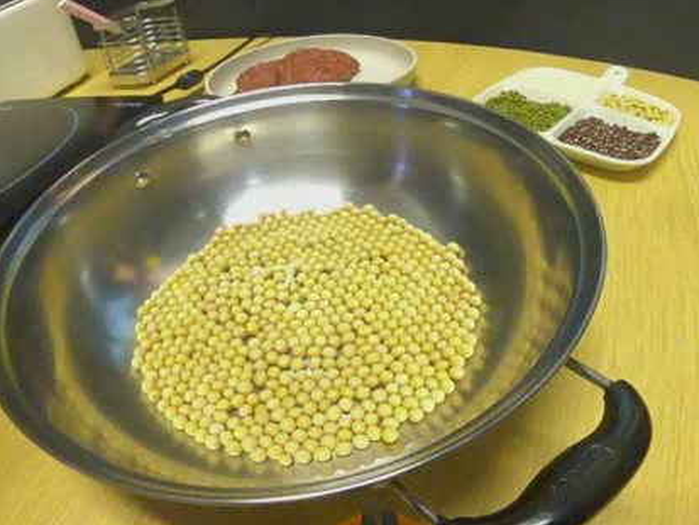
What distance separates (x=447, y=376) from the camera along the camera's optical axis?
22.1 centimetres

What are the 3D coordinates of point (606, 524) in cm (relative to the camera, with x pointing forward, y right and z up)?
(16.8, 9.7, -11.2)

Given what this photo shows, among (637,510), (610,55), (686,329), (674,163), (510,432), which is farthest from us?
(610,55)

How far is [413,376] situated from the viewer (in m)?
0.224

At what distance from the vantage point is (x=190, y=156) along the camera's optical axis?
1.017ft

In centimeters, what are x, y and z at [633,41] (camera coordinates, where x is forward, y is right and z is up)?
(53.9, 33.3, 30.8)

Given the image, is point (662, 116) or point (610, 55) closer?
point (662, 116)

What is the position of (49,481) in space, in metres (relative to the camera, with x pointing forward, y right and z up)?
(0.205, -0.141, -0.111)

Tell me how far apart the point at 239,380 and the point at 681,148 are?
0.406 m

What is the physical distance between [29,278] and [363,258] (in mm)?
169

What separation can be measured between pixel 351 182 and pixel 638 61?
18.71 inches

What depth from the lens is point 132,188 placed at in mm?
292

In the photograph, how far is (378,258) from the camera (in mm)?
280

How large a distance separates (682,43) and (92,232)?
2.110ft

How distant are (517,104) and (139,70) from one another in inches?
17.33

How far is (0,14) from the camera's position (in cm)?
49.4

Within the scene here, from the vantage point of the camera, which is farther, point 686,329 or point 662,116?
point 662,116

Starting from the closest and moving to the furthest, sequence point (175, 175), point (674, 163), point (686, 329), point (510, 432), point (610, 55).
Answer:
point (510, 432) → point (686, 329) → point (175, 175) → point (674, 163) → point (610, 55)

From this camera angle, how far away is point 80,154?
358 mm

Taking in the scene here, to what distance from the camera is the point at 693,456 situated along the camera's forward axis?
183 millimetres

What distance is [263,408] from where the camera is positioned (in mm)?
220

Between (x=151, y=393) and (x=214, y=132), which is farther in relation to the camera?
(x=214, y=132)

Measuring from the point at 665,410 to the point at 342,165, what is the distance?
0.230m
